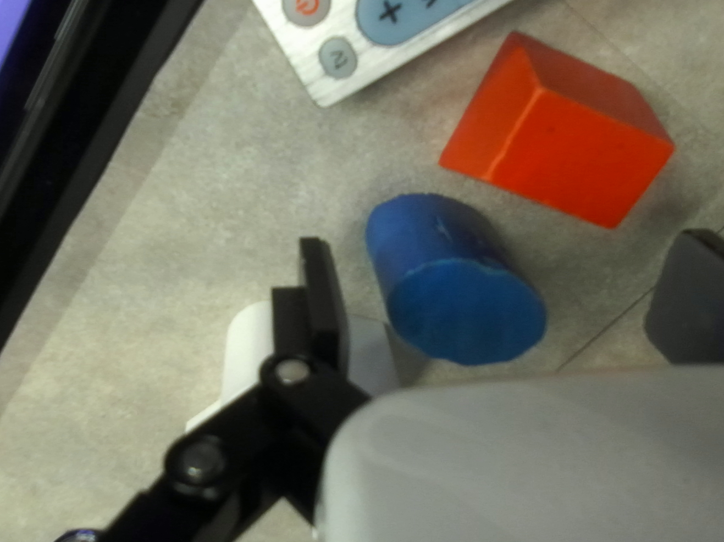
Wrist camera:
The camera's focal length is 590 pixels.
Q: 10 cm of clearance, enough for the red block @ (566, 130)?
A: Yes
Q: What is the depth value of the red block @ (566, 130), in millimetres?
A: Roughly 136 mm
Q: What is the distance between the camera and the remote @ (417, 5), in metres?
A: Roughly 0.130 m
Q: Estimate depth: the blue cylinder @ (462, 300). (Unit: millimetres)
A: Roughly 149 mm
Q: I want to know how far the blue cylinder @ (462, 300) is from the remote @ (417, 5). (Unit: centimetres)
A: Roughly 7.1 cm
